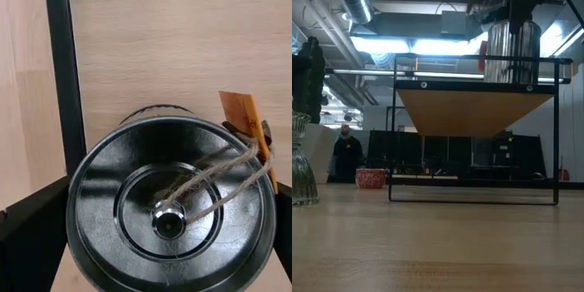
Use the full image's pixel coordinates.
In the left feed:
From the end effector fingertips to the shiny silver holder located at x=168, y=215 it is 0.026 m.
